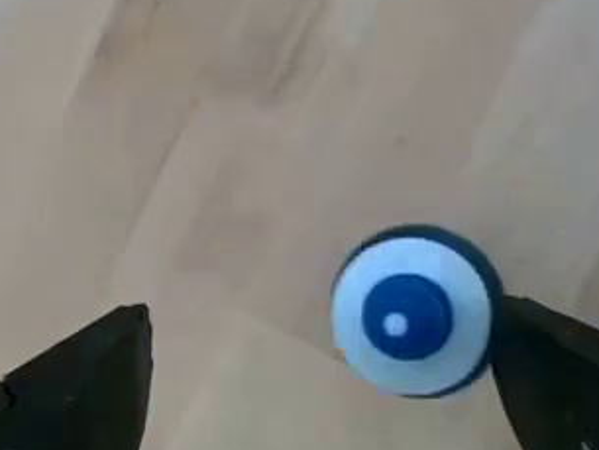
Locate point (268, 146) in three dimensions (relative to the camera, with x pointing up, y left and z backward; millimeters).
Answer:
(28, 11, -222)

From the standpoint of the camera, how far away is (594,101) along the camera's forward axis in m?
0.20

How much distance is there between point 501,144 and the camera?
0.20 m

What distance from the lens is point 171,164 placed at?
230 mm

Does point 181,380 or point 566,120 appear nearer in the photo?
point 566,120

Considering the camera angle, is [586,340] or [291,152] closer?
[586,340]

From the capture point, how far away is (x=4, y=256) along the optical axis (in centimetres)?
24.4

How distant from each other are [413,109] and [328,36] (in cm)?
3.9

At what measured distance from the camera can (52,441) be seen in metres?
0.07

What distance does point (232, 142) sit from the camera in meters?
0.23

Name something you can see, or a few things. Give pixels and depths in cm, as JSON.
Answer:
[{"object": "blue-and-white cap", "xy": [413, 311], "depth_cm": 10.7}]

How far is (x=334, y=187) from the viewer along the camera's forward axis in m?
0.22

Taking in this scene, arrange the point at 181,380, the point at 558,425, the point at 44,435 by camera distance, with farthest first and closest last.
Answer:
the point at 181,380 → the point at 558,425 → the point at 44,435

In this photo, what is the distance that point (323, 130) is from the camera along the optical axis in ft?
0.71

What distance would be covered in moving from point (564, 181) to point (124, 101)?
0.511ft

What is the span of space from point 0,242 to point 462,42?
7.38 inches

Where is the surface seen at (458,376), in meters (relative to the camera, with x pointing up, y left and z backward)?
(-0.026, -0.027, -0.111)

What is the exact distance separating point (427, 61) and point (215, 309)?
11.0 cm
